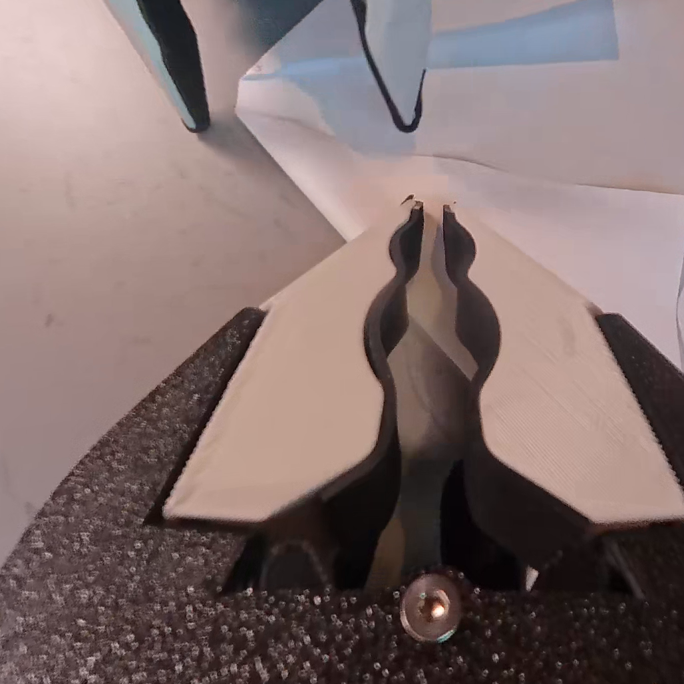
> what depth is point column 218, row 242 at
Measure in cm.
Close to 16.1 centimeters.
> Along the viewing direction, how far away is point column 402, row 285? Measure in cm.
Roughly 10.3 centimeters.
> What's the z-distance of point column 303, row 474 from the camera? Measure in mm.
Its depth is about 74 millimeters.
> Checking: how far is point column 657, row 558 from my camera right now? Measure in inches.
Around 2.3 inches.
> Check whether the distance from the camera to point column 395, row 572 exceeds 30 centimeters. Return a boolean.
false
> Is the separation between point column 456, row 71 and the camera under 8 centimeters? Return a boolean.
false
